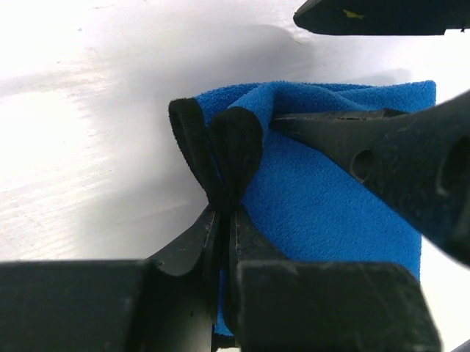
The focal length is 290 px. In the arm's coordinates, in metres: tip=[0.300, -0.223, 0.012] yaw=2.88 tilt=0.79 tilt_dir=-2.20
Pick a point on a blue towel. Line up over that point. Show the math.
Blue towel: at (316, 213)
Where the gripper would land: (225, 211)
Offset right in the image ≈ 0.043 m
Offset up in the image ≈ -0.001 m
Image right, in the arm's axes = (cos(yaw), sin(yaw)) = (cos(2.88), sin(2.88)) = (-0.966, 0.259)
Image up, in the arm's axes = (-sin(yaw), cos(yaw)) = (-0.259, -0.966)
Move = offset right · image right + offset up · image up = 0.043 · (-0.966, 0.259) + (-0.001) · (-0.259, -0.966) = (-0.041, 0.012) m
Goal = tip + move = (0.300, -0.223) + (-0.041, 0.012) = (0.259, -0.211) m
Length of the move = √((-0.041)² + 0.012²) = 0.043 m
Lined up already (within 0.02 m)? 0.043 ≥ 0.02, so no
